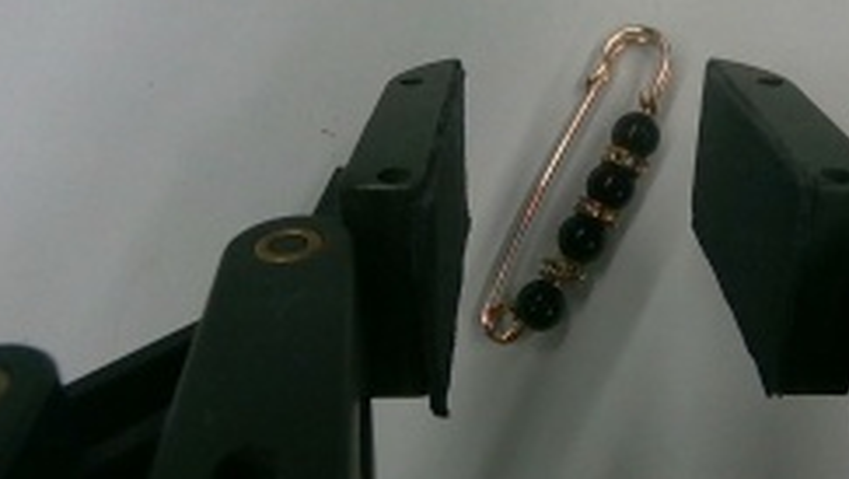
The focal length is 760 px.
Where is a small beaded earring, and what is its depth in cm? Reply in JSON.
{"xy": [539, 305], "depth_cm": 11.8}
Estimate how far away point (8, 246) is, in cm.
12.4
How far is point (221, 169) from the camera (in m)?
0.126
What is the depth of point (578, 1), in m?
0.130
